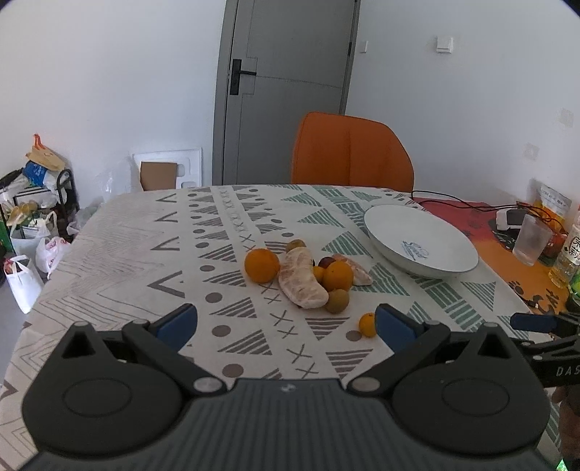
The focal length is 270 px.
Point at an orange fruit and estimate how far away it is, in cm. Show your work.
Position in the image: (260, 263)
Edge pixels: (244, 265), (279, 265)
Size in the image = 279 - 244 = 35 px
Real size ≈ 4.0 cm
Distance = focal length × real size / size in the image = 270 × 4.0 / 35 = 30.9 cm
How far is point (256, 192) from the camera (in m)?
0.539
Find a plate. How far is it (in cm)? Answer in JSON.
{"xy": [415, 239], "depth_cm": 44.0}
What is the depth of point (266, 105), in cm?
155.9
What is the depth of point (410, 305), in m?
0.303
